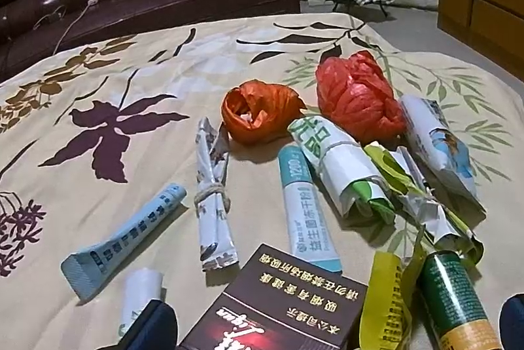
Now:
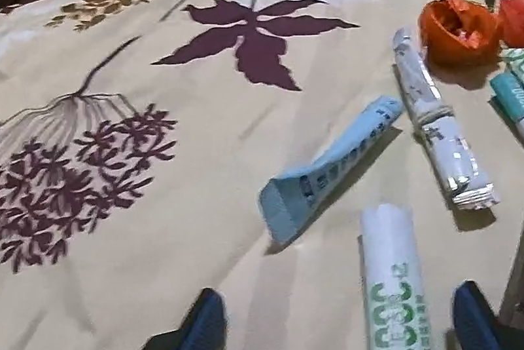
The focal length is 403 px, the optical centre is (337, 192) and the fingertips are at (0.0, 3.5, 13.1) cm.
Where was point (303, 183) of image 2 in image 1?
[94, 256]
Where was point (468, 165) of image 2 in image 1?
[220, 233]
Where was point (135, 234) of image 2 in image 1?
[8, 294]
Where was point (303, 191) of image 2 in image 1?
[95, 262]
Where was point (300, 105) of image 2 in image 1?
[123, 195]
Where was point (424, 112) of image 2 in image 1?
[199, 192]
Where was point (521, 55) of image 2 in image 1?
[301, 124]
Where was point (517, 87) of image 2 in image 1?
[296, 155]
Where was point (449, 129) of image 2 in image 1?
[213, 204]
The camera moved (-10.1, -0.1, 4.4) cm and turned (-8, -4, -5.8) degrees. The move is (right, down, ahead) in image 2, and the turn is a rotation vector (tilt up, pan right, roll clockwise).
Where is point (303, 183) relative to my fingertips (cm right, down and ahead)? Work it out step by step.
In image 1: (94, 256)
Lens distortion: too large to triangulate
Depth ≈ 14.4 cm
Right of the camera = (x - centre x) · depth / focal length = (303 - 337) · 14.4 / 403 = -1.2 cm
Down from the camera = (y - centre y) · depth / focal length = (183 - 192) · 14.4 / 403 = -0.3 cm
From the fingertips = (right, down, depth) - fingertips = (-1.2, -0.3, 14.4) - (0.0, 3.5, 13.1) = (-1.2, -3.8, 1.3) cm
Would the fingertips close on that exact spot? no
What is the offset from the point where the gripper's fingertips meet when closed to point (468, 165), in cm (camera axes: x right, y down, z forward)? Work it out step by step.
In image 1: (220, 233)
Lens distortion: small
Without the rotation = (220, 233) rotated by (8, 4, 5.8) degrees = (250, 166)
Shift in x = 250 - 468 = -218 px
Pixels from centre = 250 - 337 = -87 px
Depth = (focal length · move right - pixels from centre · move ahead) / shift = (403 · (-10.1) - (-87) · 4.4) / (-218) = (-4070.3 - (-382.8)) / (-218) = -3687.5 / (-218) = 16.9 cm
Right of the camera ≈ 5.7 cm
Down from the camera ≈ -1.2 cm
From the fingertips = (right, down, depth) - fingertips = (5.7, -1.2, 16.9) - (0.0, 3.5, 13.1) = (5.7, -4.7, 3.8) cm
Would the fingertips close on that exact spot? no
